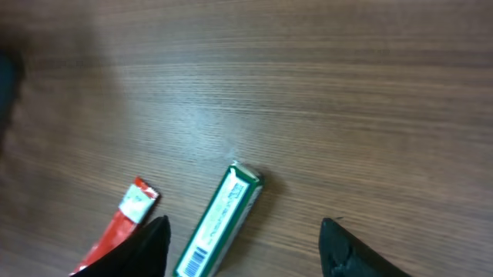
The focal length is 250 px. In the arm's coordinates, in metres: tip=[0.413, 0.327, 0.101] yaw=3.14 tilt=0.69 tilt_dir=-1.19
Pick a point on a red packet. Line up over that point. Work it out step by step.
Red packet: pixel (141, 196)
Going straight down, the gripper lands at: (284, 208)
Gap right in the picture ≈ -0.133 m
Gap up in the picture ≈ 0.008 m
Picture right, in the arm's axes = (cos(yaw), sin(yaw)) = (cos(3.14), sin(3.14)) = (-1.000, 0.002)
Picture up, in the arm's axes = (-sin(yaw), cos(yaw)) = (-0.002, -1.000)
Move = gap right × picture right + gap up × picture up = -0.133 × (-1.000, 0.002) + 0.008 × (-0.002, -1.000) = (0.133, -0.008) m
New position = tip + move = (0.413, 0.327) + (0.133, -0.008) = (0.546, 0.319) m
Distance to move = √(0.133² + (-0.008)²) = 0.133 m
Lined up to begin with (within 0.02 m)? 0.133 ≥ 0.02, so no
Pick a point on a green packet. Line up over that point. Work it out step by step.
Green packet: pixel (239, 191)
Going straight down, the gripper lands at: (284, 208)
Gap right in the picture ≈ -0.026 m
Gap up in the picture ≈ 0.014 m
Picture right, in the arm's axes = (cos(yaw), sin(yaw)) = (cos(3.14), sin(3.14)) = (-1.000, 0.002)
Picture up, in the arm's axes = (-sin(yaw), cos(yaw)) = (-0.002, -1.000)
Move = gap right × picture right + gap up × picture up = -0.026 × (-1.000, 0.002) + 0.014 × (-0.002, -1.000) = (0.026, -0.014) m
New position = tip + move = (0.413, 0.327) + (0.026, -0.014) = (0.439, 0.313) m
Distance to move = √(0.026² + (-0.014)²) = 0.030 m
Lined up to begin with (within 0.02 m)? 0.030 ≥ 0.02, so no
